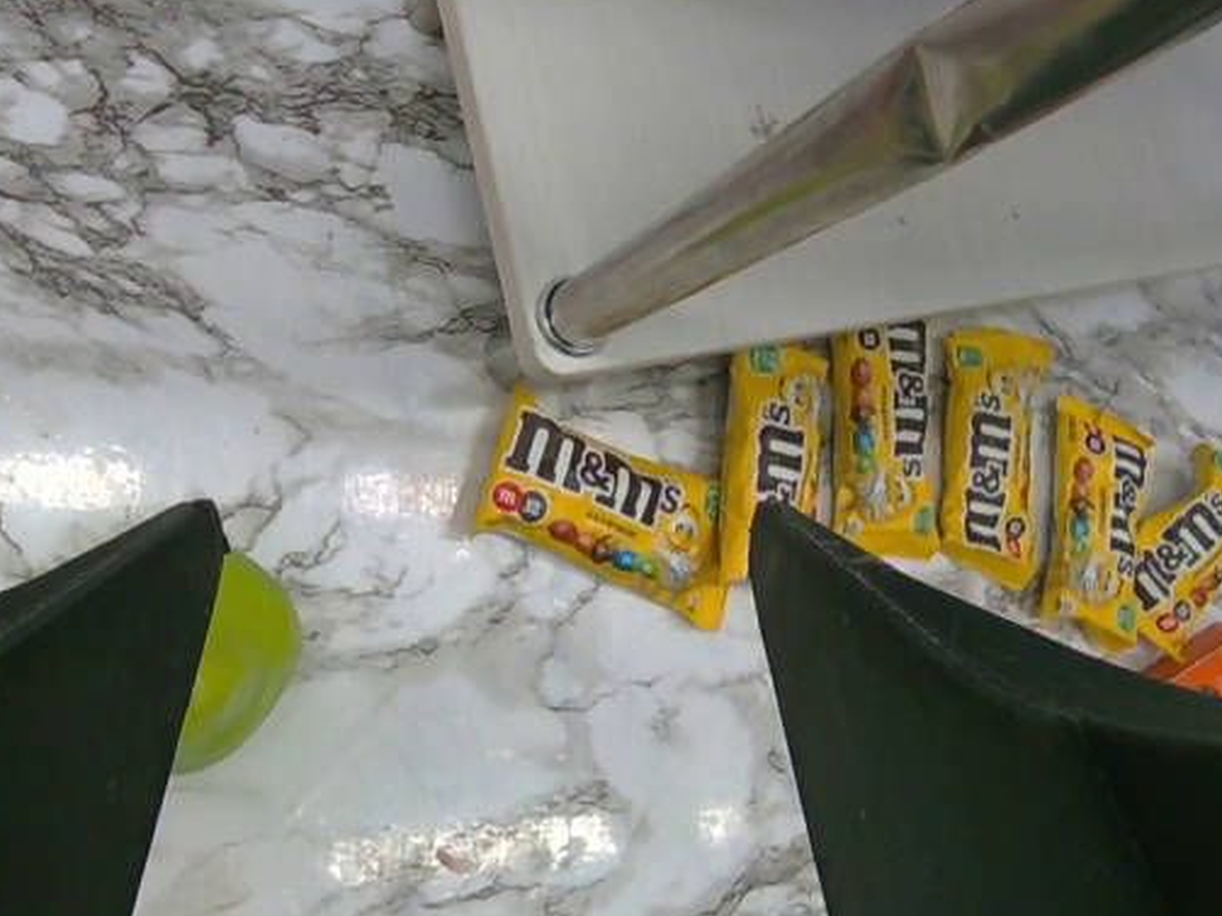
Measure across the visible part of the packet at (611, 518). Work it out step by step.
True size ~ 5.1 cm
Opposite edges: (589, 570), (638, 459)
Size in the image = sqrt((638 - 589)**2 + (570 - 459)**2) = 121 px
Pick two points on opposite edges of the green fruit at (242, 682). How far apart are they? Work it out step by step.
True size ~ 5.6 cm
Opposite edges: (224, 756), (269, 577)
Size in the image = sqrt((269 - 224)**2 + (756 - 577)**2) = 185 px
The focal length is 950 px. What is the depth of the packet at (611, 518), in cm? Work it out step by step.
Depth = focal length * true size / size in the image = 950 * 5.1 / 121 = 40.0 cm
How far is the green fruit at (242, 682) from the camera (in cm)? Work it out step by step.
Depth = focal length * true size / size in the image = 950 * 5.6 / 185 = 28.8 cm
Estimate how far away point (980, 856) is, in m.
0.08
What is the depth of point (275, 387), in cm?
36.7
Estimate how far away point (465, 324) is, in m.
0.40
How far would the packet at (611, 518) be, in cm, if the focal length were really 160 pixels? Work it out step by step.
Depth = focal length * true size / size in the image = 160 * 5.1 / 121 = 6.7 cm
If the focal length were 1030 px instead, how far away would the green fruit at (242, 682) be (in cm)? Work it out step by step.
Depth = focal length * true size / size in the image = 1030 * 5.6 / 185 = 31.2 cm
